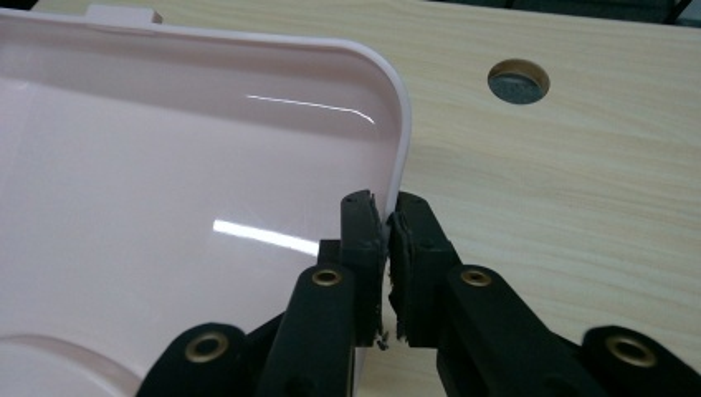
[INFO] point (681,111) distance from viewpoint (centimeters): 27
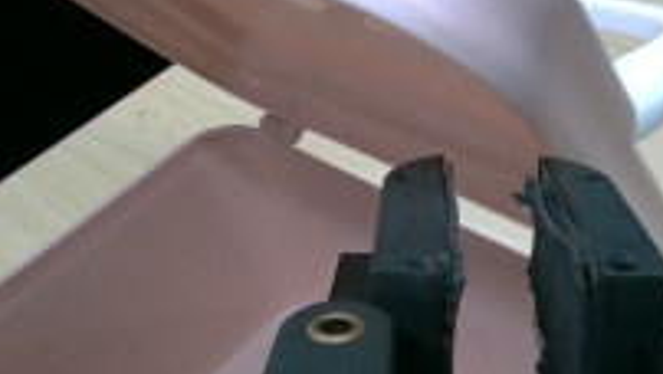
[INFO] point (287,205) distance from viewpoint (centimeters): 34
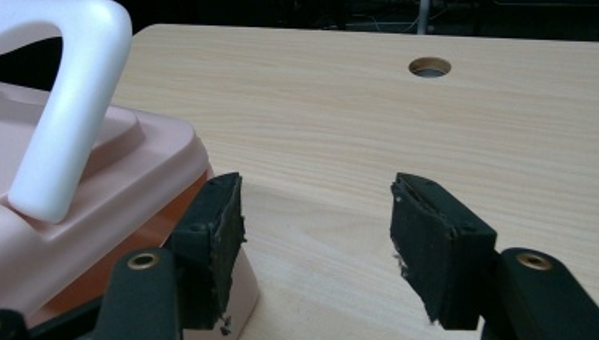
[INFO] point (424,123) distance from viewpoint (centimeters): 36
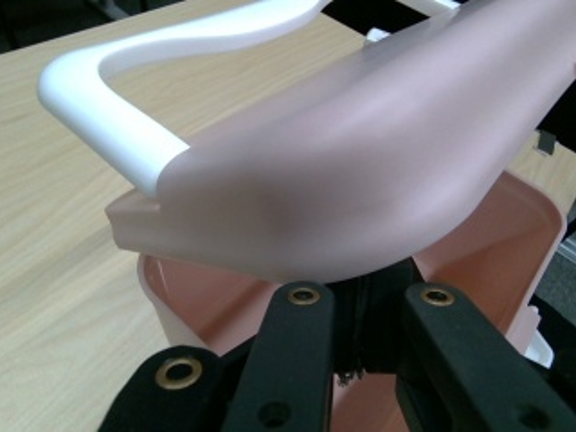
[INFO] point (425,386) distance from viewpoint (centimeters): 7
